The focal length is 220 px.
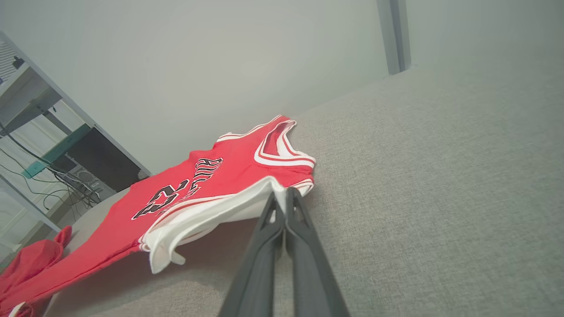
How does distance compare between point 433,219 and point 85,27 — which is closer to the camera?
point 433,219

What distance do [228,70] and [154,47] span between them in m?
0.206

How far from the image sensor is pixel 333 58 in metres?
0.596

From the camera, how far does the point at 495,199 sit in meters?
0.152

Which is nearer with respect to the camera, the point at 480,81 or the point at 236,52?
the point at 480,81

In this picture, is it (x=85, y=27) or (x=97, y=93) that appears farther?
(x=97, y=93)

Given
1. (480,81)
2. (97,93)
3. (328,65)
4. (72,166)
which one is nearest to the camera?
(480,81)

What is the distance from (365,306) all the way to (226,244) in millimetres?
142

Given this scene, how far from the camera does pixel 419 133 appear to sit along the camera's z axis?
8.95 inches

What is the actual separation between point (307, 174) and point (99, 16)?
71.3 cm

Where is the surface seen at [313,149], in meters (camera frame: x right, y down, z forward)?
(0.042, -0.035, 0.284)

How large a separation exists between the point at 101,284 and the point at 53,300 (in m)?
0.112

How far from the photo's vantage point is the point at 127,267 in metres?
0.276

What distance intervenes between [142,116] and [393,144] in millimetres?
793

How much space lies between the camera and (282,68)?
61.8 centimetres

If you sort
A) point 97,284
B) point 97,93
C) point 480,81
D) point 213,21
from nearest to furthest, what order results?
point 480,81 < point 97,284 < point 213,21 < point 97,93

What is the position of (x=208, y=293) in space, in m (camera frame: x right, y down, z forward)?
(-0.067, 0.107, 0.198)

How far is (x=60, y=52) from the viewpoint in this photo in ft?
1.940

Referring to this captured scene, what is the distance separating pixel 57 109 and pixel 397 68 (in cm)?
210.2

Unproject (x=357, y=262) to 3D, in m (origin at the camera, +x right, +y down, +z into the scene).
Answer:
(0.057, 0.064, 0.162)

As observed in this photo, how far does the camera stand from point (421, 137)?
222 mm

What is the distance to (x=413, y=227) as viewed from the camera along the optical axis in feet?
0.535

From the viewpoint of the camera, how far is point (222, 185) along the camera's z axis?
279 mm
